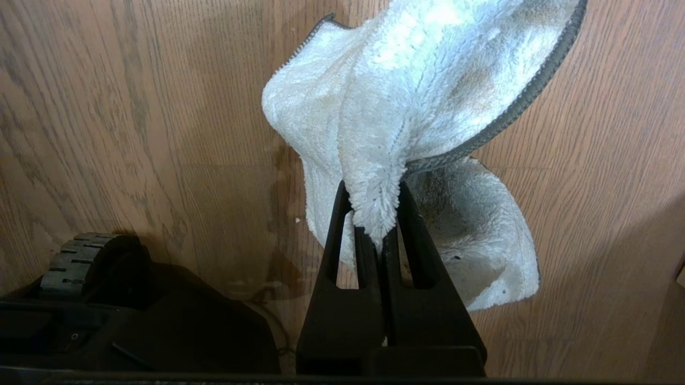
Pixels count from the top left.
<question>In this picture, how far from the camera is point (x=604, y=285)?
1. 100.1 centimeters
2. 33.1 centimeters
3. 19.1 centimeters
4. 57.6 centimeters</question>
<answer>4</answer>
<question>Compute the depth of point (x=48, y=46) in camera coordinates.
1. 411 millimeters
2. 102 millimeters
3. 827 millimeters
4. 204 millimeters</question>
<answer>1</answer>
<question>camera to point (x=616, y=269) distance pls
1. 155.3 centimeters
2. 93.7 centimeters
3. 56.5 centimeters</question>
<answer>3</answer>
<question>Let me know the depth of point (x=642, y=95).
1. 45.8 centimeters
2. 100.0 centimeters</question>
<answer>1</answer>
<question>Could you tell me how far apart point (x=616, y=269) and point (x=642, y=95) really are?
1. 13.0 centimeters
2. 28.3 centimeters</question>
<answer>2</answer>
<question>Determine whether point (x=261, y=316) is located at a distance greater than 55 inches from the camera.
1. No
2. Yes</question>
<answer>1</answer>
